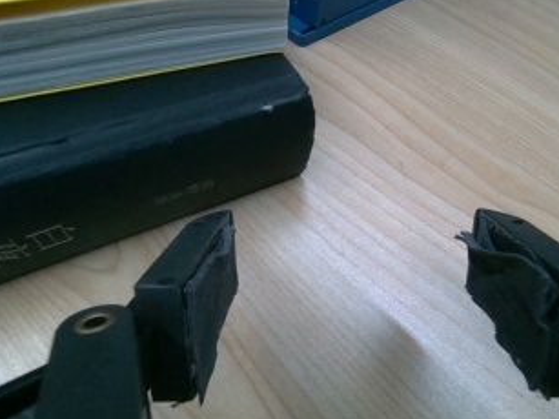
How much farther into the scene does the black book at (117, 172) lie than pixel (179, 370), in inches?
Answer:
1.6 in.
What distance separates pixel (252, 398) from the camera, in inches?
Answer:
4.3 in.
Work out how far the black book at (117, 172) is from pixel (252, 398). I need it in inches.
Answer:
2.8 in.
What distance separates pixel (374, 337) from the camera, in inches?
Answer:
4.6 in.
